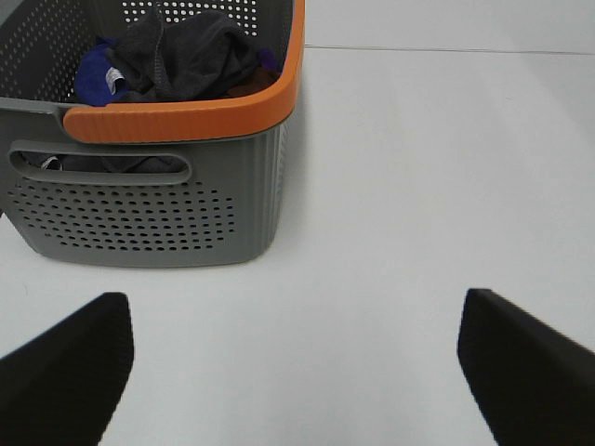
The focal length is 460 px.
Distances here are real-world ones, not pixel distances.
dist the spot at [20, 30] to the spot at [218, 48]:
182 mm
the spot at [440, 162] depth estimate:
540 mm
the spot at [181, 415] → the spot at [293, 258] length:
163 mm
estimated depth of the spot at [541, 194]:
509 mm
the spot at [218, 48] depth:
454 mm
